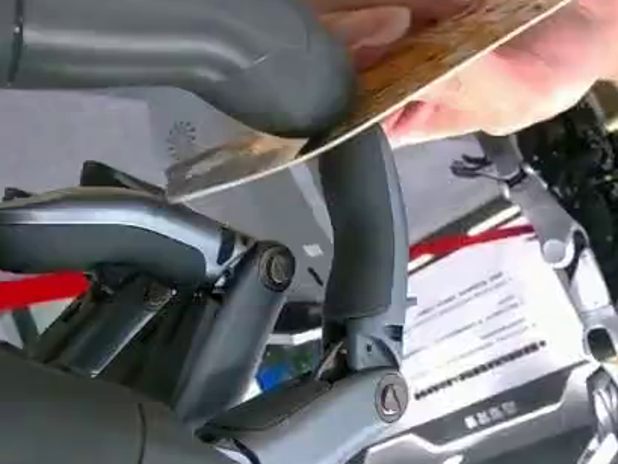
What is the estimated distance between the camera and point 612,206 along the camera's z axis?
183.2cm

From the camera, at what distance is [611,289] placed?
68.51 inches

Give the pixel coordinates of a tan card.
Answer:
(390,70)

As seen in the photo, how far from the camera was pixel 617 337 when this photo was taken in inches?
66.57

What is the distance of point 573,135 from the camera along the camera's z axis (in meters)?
1.884

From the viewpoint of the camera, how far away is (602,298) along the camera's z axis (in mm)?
1701

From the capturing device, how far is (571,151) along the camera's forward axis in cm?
185.8
